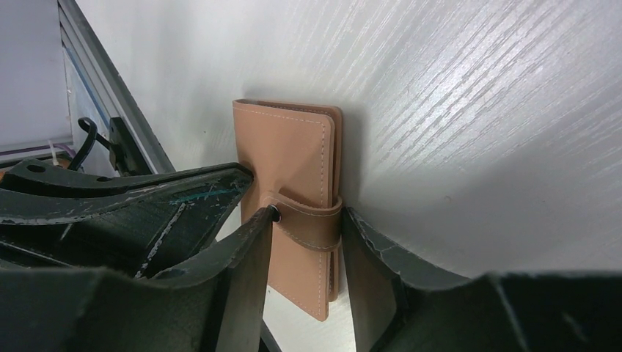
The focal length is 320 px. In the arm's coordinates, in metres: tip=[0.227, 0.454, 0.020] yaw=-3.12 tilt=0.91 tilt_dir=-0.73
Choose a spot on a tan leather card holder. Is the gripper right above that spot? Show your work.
Tan leather card holder: pixel (288, 133)
Where the gripper would land: (305, 212)
Gap right in the image ~ -0.009 m
Gap up in the image ~ 0.036 m
Image right, in the arm's axes = (cos(yaw), sin(yaw)) = (cos(-3.12), sin(-3.12)) = (-1.000, -0.022)
Image up, in the arm's axes = (-sin(yaw), cos(yaw)) = (0.022, -1.000)
Move = gap right * image right + gap up * image up = -0.009 * (-1.000, -0.022) + 0.036 * (0.022, -1.000) = (0.010, -0.036) m
Target = tip + move = (0.227, 0.454) + (0.010, -0.036) = (0.237, 0.418) m
Length of the move = sqrt(0.010**2 + (-0.036)**2) = 0.037 m
Lined up (within 0.02 m)? 0.037 >= 0.02, so no
